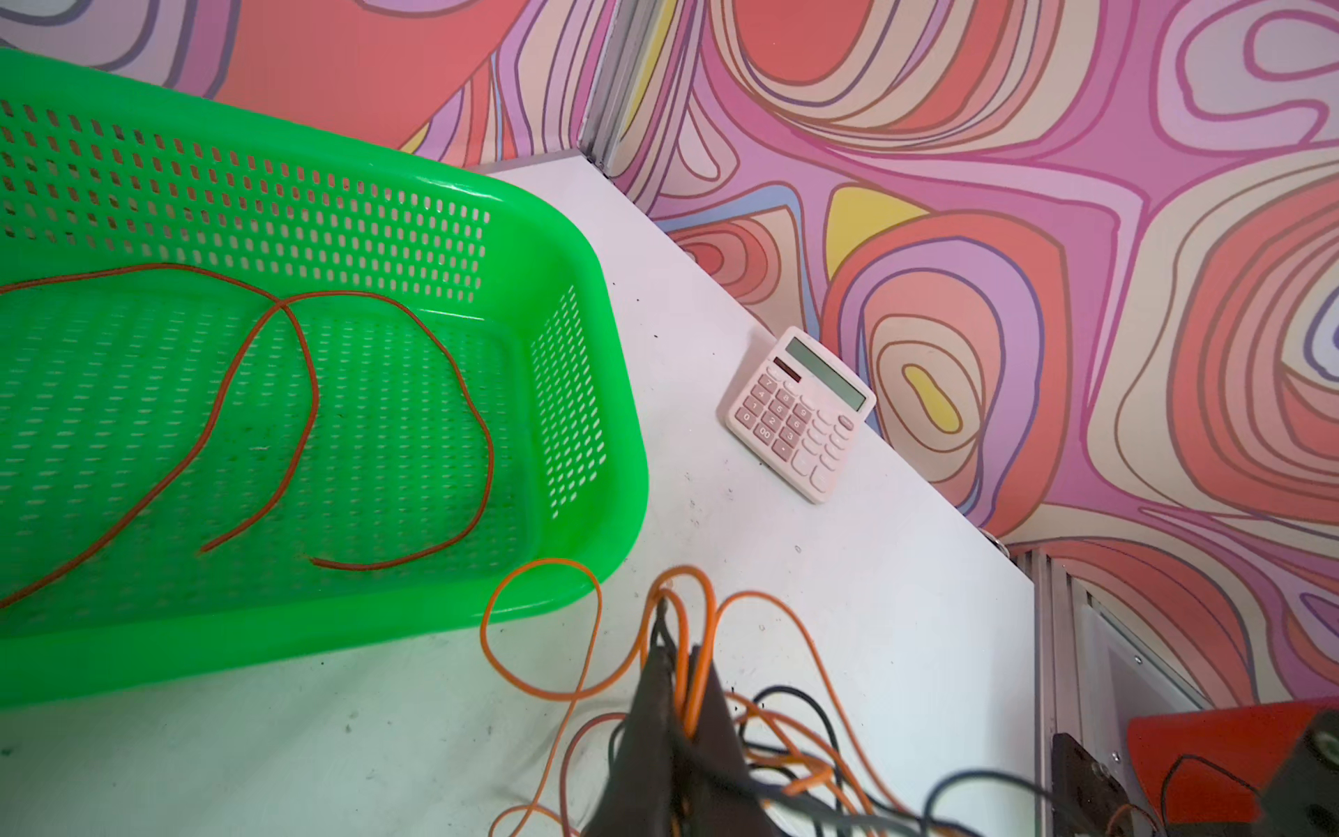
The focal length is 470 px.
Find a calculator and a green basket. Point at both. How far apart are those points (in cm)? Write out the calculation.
Calculator: pixel (802, 405), depth ≈ 46.3 cm
Green basket: pixel (141, 172), depth ≈ 25.0 cm
Gap across the image ≈ 42.8 cm
Depth gap = 46.3 - 25.0 = 21.3 cm
Distance = sqrt(gap across the image^2 + depth gap^2) = sqrt(42.8^2 + 21.3^2) = 47.8 cm
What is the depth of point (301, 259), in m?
0.303
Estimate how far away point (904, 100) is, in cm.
43.7
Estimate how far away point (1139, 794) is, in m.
0.411
